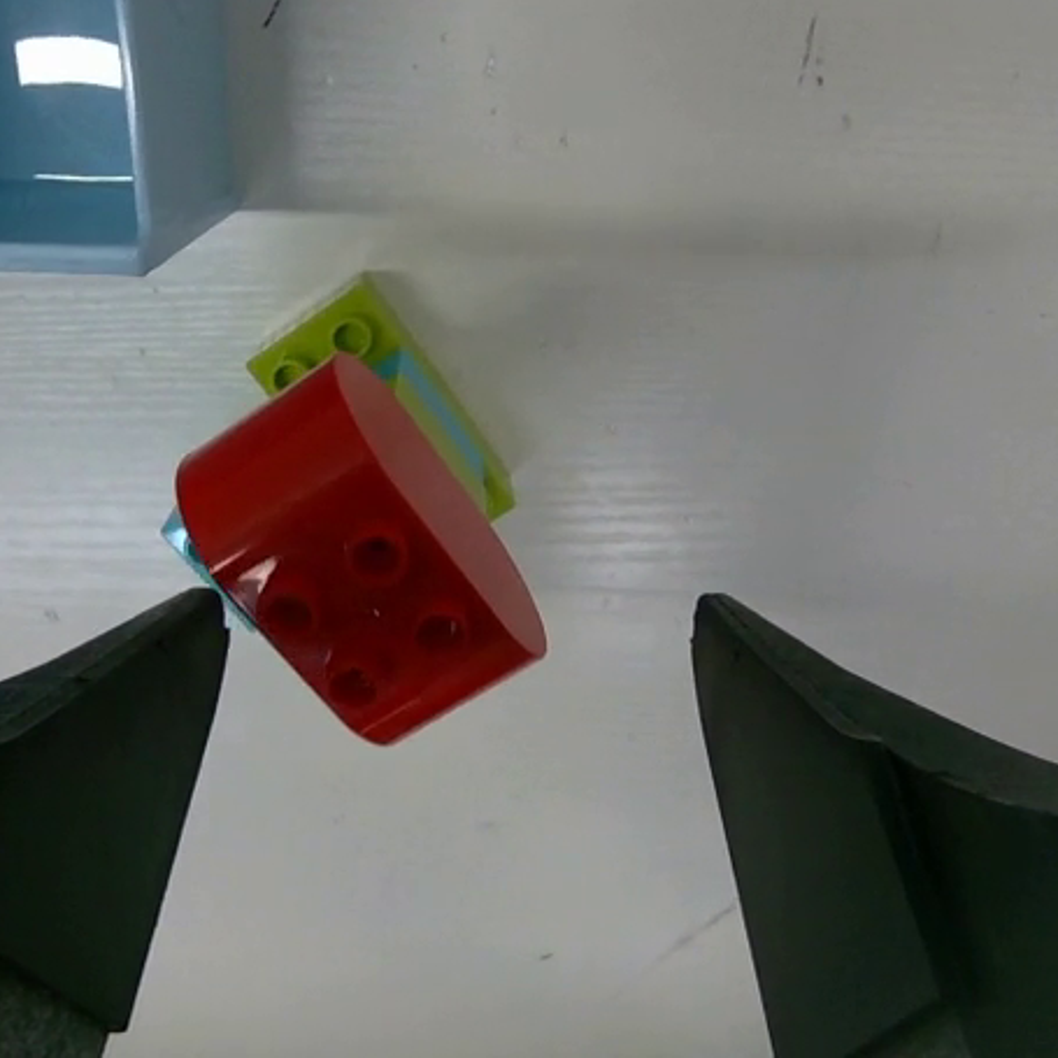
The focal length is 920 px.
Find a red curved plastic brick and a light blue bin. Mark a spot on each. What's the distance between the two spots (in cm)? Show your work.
Red curved plastic brick: pixel (326, 517), depth ≈ 12.8 cm
Light blue bin: pixel (8, 105), depth ≈ 19.0 cm
Gap across the image ≈ 11.6 cm
Depth gap = 19.0 − 12.8 = 6.2 cm
Straight-line distance = √(gap across the image² + depth gap²) = √(11.6² + 6.2²) = 13.2 cm
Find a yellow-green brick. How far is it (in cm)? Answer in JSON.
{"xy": [359, 324], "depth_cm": 20.1}
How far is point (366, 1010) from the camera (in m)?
0.312
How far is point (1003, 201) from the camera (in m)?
0.214
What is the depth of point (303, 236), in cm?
20.7
